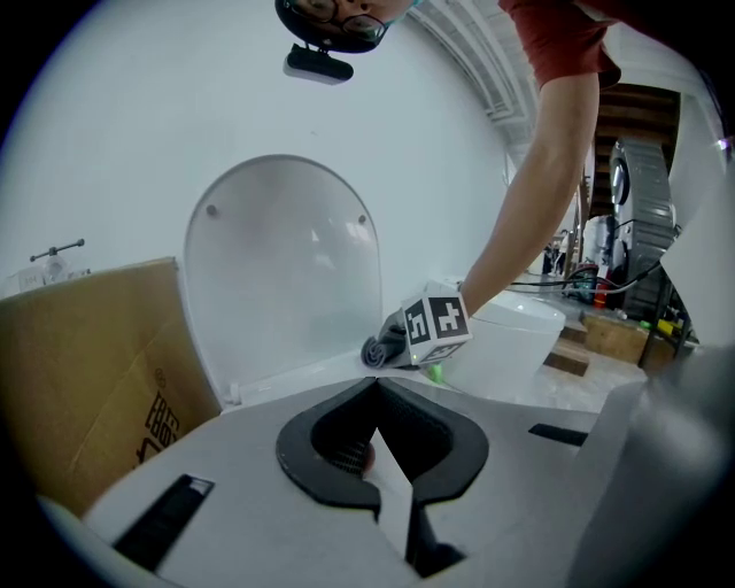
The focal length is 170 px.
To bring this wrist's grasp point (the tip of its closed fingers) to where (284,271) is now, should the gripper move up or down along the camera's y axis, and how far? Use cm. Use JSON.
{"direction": "up", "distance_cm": 8.9}

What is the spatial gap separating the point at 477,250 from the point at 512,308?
1019mm

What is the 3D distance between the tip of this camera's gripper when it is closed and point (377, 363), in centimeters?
21.3

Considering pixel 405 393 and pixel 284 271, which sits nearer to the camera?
pixel 405 393

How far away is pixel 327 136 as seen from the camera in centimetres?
46.3

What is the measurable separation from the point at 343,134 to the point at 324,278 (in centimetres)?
57.3

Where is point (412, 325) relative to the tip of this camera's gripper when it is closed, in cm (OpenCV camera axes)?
(4.7, -1.0, 11.4)

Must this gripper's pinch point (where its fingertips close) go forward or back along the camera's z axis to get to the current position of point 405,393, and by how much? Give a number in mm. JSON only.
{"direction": "back", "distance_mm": 27}

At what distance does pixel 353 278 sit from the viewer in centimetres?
35.4

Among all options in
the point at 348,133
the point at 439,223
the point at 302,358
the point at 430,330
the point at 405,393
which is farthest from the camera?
the point at 439,223

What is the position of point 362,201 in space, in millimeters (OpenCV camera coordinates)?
(-20, -197, 348)

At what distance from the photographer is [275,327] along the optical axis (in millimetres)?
272

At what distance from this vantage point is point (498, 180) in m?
1.67

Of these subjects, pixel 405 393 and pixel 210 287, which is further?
pixel 210 287

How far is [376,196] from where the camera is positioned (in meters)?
0.64

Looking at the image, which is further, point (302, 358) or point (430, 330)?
point (302, 358)

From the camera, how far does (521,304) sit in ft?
1.88

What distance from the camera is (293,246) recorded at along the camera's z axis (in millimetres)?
278

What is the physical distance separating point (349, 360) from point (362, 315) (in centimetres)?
10.0

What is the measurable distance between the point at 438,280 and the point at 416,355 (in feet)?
2.25

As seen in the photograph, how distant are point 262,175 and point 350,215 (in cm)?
17.8

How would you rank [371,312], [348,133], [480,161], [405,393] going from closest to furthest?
1. [405,393]
2. [371,312]
3. [348,133]
4. [480,161]

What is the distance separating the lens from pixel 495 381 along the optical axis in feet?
2.02

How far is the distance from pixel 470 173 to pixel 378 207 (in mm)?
1104

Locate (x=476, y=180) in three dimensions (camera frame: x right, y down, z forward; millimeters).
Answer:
(906, -974, 1214)

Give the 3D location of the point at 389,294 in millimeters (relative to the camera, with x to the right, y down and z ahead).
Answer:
(84, 8, 787)

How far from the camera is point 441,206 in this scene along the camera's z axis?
3.046 feet
